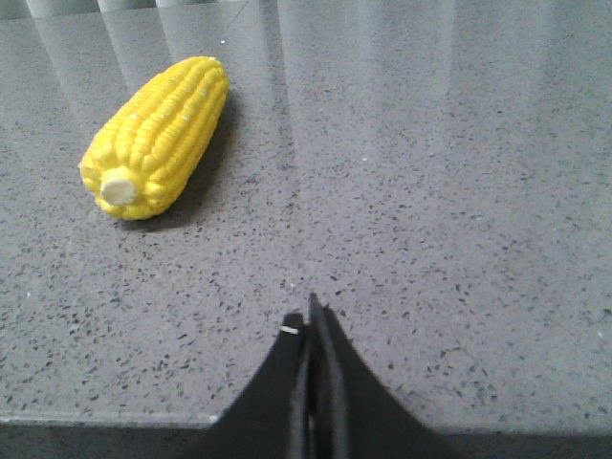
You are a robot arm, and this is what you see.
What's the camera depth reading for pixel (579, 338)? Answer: 161 mm
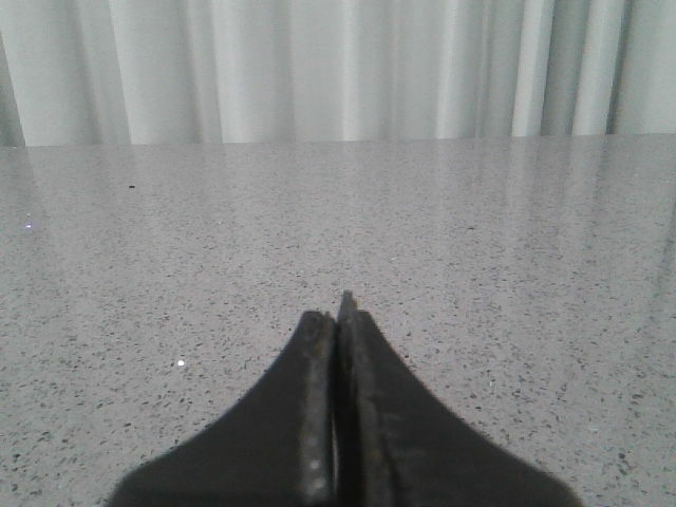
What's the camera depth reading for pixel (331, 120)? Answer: 741 mm
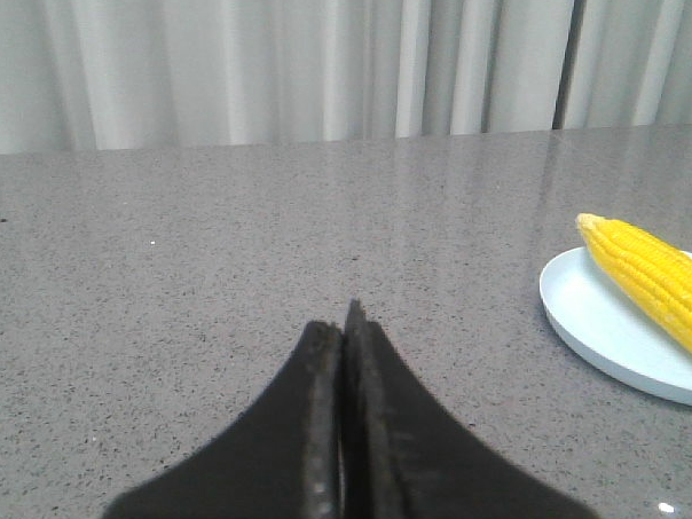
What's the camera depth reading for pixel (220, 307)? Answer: 437 mm
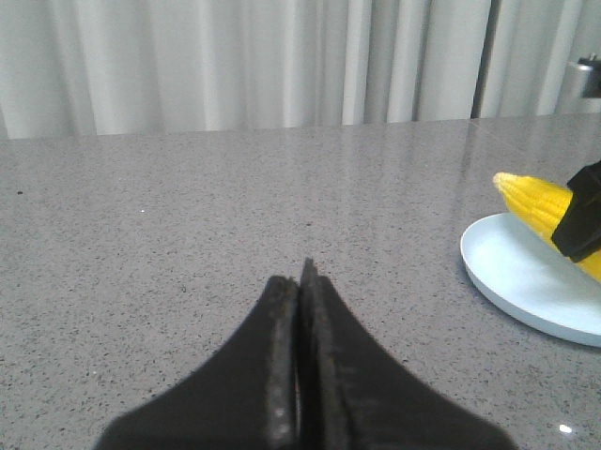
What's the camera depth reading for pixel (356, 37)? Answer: 754 mm
